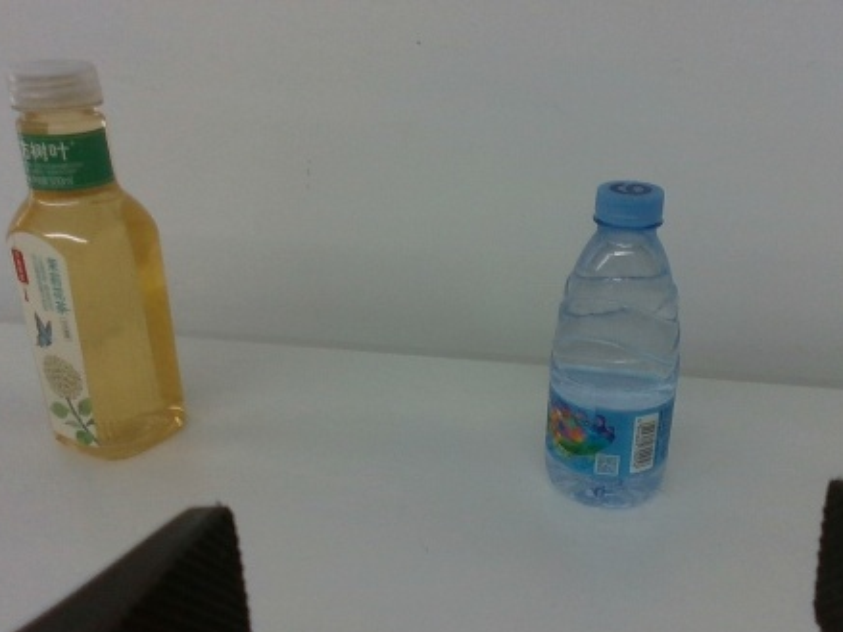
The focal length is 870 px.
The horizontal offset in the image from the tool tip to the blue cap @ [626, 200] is two inches to the right.
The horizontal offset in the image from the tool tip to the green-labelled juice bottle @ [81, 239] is nine inches to the left.
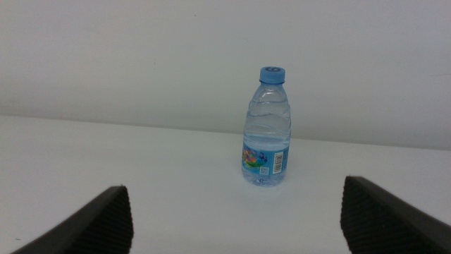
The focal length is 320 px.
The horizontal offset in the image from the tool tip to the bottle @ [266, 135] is two inches to the right.
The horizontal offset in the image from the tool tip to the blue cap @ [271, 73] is two inches to the right.
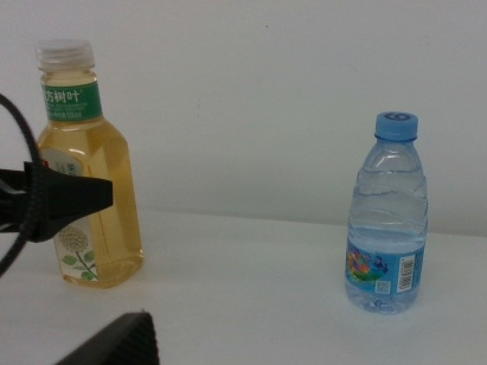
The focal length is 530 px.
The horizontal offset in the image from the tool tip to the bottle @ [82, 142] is eight inches to the left.
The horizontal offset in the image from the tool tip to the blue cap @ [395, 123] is two inches to the right.
